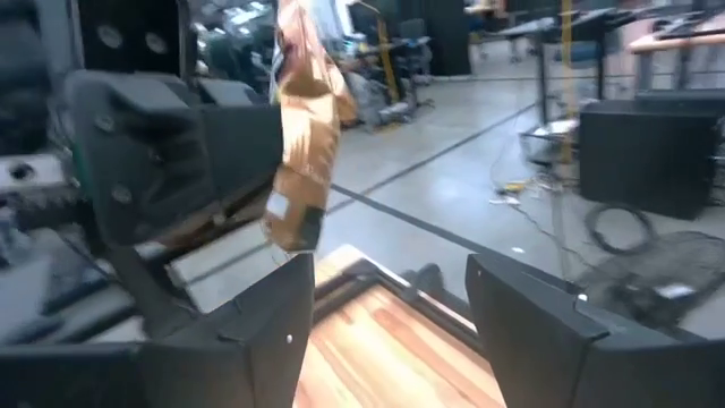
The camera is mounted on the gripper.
- side shift to align with the copper tea packet at (310, 91): 2 cm left
